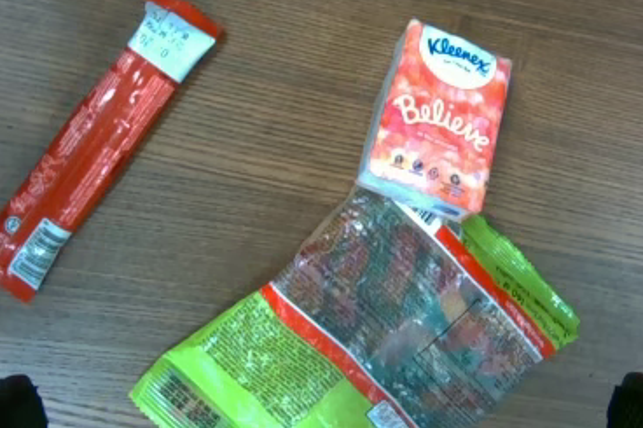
| distance from fingertips to the red stick packet located at (11, 254) | 0.211 metres |
